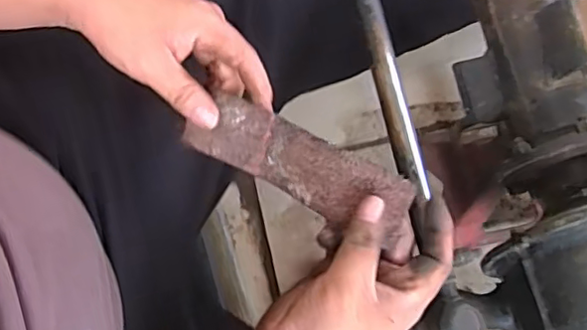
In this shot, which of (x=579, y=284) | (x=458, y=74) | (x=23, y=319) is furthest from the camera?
(x=458, y=74)

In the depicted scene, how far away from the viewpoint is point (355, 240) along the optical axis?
37.3 centimetres

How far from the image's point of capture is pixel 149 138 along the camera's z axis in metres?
0.58

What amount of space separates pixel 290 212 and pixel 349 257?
452 mm

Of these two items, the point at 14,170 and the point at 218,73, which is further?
the point at 218,73

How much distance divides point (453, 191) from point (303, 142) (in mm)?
361

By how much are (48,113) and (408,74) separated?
495mm

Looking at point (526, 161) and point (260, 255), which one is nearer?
point (526, 161)

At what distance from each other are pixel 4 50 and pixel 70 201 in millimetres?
190

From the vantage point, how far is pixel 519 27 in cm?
50.9

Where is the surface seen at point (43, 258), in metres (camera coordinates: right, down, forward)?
(-0.147, 0.055, 0.361)

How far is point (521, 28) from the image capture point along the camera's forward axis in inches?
19.97

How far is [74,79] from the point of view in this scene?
21.91 inches

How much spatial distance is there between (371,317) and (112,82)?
1.108 feet

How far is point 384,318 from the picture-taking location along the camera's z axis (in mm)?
375

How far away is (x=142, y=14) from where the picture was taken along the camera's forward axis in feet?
1.41

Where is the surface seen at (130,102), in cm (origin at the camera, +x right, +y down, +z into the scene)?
(-15.3, -5.8, 57.3)

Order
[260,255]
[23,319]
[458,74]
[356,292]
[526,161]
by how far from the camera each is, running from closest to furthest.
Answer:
[23,319] → [356,292] → [526,161] → [458,74] → [260,255]

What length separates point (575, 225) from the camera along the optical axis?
16.68 inches

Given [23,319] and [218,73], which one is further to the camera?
[218,73]

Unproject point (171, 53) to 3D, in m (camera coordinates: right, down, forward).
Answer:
(-0.087, -0.080, 0.433)

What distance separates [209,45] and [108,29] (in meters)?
0.07

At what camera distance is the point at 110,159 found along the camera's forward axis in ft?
1.88
